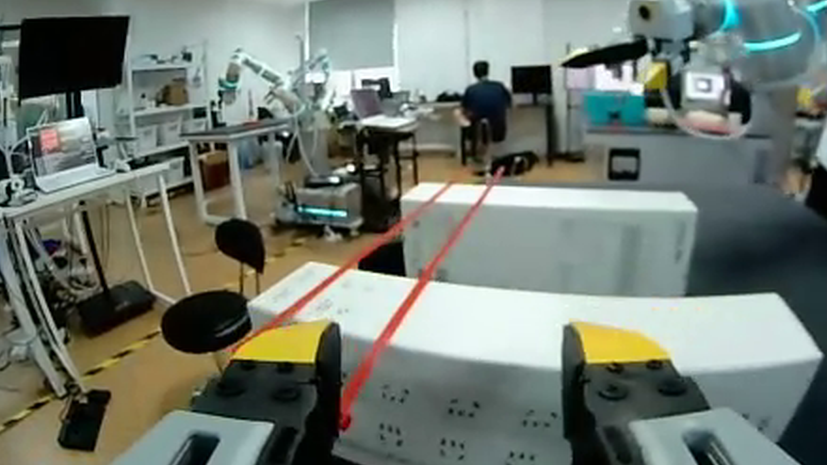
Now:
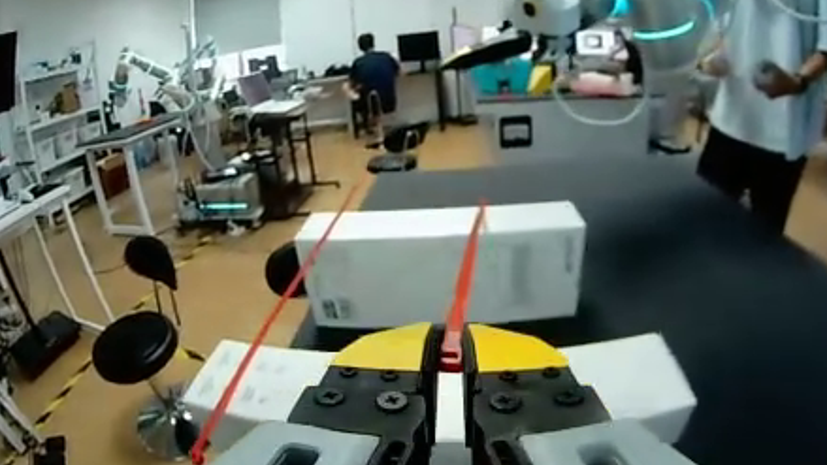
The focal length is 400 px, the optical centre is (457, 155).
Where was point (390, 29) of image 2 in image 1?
[504, 59]
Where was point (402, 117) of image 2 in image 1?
[511, 147]
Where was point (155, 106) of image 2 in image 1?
[263, 111]
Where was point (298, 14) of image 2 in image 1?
[412, 38]
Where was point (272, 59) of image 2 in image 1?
[384, 80]
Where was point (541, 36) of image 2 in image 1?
[656, 40]
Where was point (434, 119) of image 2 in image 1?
[542, 153]
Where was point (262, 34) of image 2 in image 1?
[376, 56]
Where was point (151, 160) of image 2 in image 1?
[254, 163]
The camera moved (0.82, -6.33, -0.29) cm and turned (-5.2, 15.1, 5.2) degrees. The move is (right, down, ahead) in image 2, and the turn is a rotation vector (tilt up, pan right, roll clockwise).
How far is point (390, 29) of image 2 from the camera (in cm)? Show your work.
Match in image 1: (504, 59)
Lens distortion: small
Corrected for the turn = (504, 59) rotated by (5.2, -15.1, -5.2) degrees = (387, 20)
Disparity in y = 20 - 29 = -9 px, too small to triangulate
Depth: about 484.1 cm
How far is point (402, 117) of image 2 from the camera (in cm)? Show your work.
Match in image 1: (511, 147)
Lens distortion: small
Corrected for the turn = (511, 147) rotated by (5.2, -15.1, -5.2) degrees = (402, 110)
Disparity in y = 110 - 117 = -7 px, too small to triangulate
Depth: about 491.5 cm
